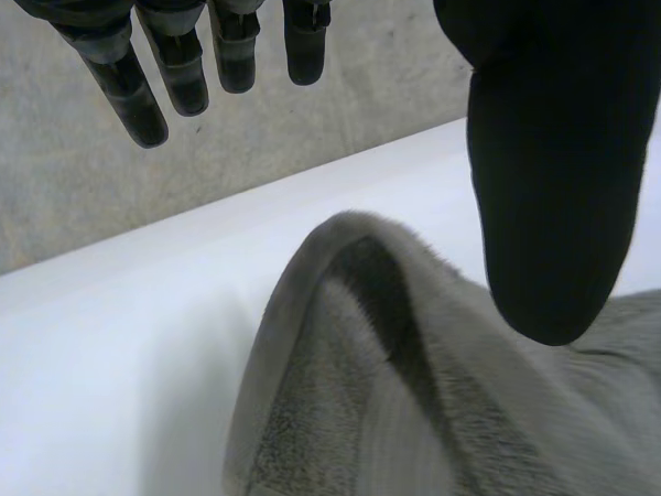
Compared with the surface at (67, 353), is the surface at (387, 95) closer to the camera?
[A] Yes [B] No
B
Checking: how far is the surface at (370, 11) from the surface at (67, 353)?
[A] 1133mm [B] 2264mm [C] 4523mm [D] 567mm
D
What's the spatial distance between the surface at (217, 92) and the surface at (387, 95)?
[A] 1151mm [B] 255mm [C] 2445mm [D] 542mm
B
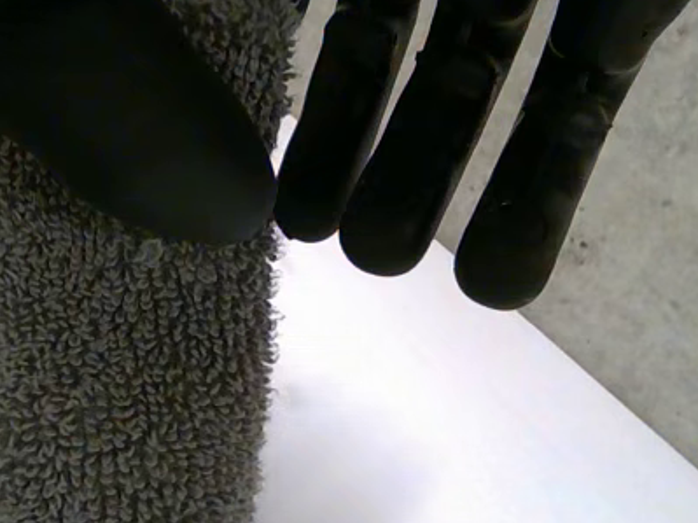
Checking: how far is the surface at (534, 457) from the surface at (691, 63)?
[A] 320mm [B] 591mm
A
What's the spatial distance between the surface at (632, 172) and the surface at (525, 331)?
[A] 149mm [B] 437mm [C] 213mm [D] 305mm
A
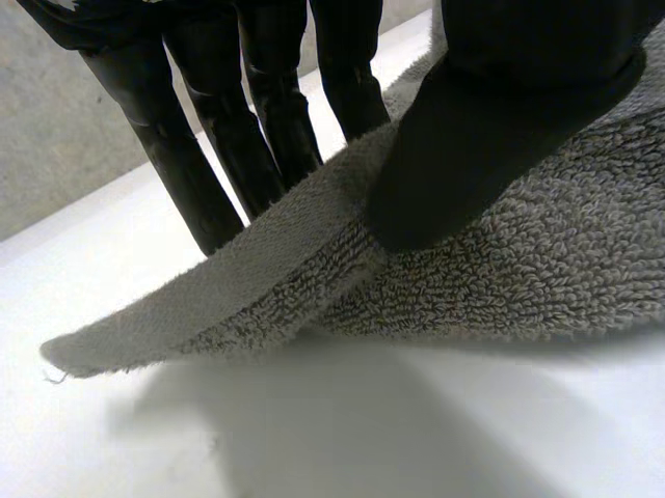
Checking: how far is the surface at (315, 44) from the surface at (61, 275)?
[A] 322mm [B] 119mm [C] 196mm [D] 530mm
D
What's the spatial distance between the surface at (0, 182) and the surface at (56, 114)?
[A] 115mm [B] 267mm [C] 407mm [D] 175mm
A
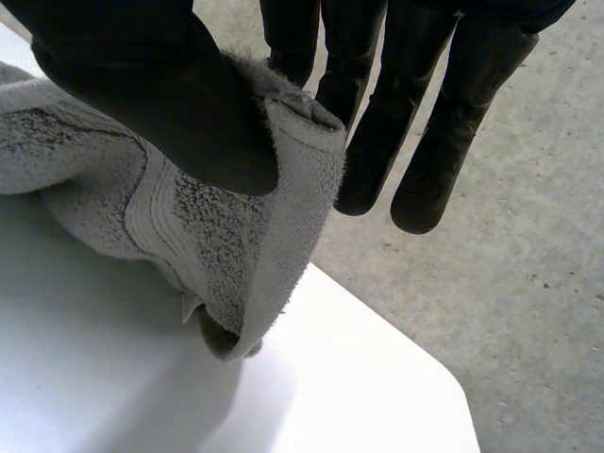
Checking: how far is the surface at (505, 185) from the surface at (352, 217)?
[A] 382mm [B] 243mm [C] 99mm [D] 155mm
B
What's the spatial distance between the surface at (500, 343) and the surface at (427, 241)?
[A] 112mm [B] 32mm [C] 210mm [D] 60mm
C
